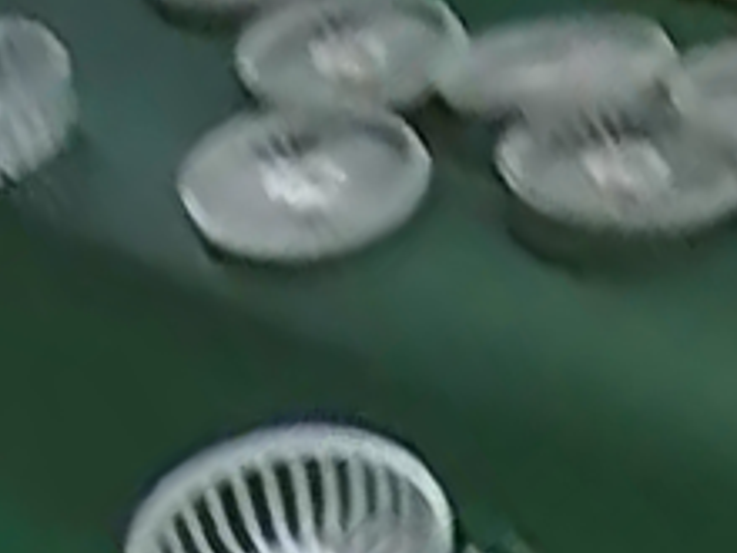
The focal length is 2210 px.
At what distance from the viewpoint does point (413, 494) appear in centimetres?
65.3

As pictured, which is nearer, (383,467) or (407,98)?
(383,467)

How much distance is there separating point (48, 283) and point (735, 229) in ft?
1.00

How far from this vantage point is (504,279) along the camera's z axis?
0.82 metres

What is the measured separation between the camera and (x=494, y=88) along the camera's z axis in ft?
2.81

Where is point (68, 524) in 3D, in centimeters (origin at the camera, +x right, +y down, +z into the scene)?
(-13.8, 11.4, 101.2)

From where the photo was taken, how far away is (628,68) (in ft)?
2.81

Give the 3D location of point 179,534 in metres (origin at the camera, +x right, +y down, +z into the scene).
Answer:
(-0.057, 0.077, 0.656)

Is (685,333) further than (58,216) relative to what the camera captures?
No

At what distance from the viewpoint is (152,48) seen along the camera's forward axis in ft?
3.27

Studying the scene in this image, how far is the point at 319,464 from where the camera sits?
26.23 inches

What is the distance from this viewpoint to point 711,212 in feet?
2.57

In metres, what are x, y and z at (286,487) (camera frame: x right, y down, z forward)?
(-0.025, 0.064, 0.664)

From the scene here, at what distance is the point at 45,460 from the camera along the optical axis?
1.00 metres

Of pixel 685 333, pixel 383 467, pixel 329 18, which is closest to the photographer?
pixel 383 467

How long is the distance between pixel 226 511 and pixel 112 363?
0.30 meters

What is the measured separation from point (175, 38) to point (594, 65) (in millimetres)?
227

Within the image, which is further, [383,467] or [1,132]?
[1,132]

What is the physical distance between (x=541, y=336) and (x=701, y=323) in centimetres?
6.4

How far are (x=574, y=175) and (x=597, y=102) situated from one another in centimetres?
3.9

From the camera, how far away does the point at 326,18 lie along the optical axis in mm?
959

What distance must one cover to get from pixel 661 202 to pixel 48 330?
0.950 feet

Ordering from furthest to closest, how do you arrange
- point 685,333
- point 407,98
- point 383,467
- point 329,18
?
point 329,18 > point 407,98 > point 685,333 > point 383,467
